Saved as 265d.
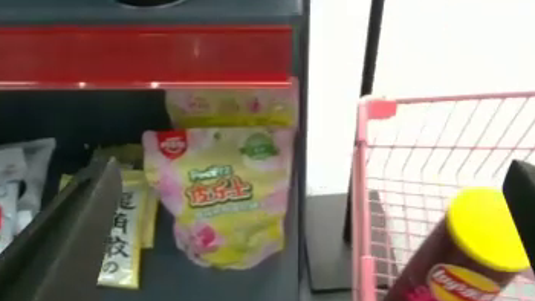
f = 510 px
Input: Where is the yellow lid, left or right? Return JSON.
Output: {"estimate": "right"}
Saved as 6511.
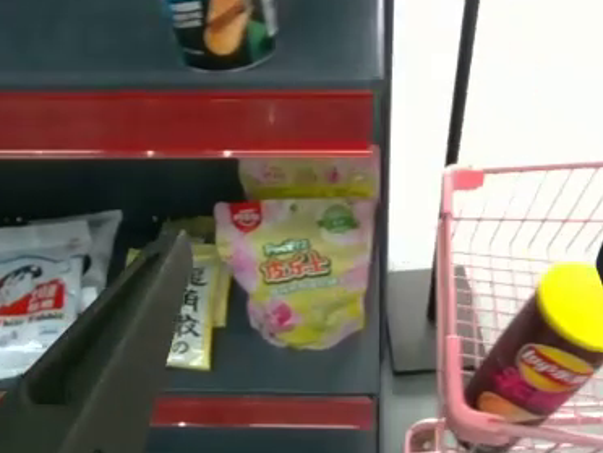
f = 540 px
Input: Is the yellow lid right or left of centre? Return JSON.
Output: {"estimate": "right"}
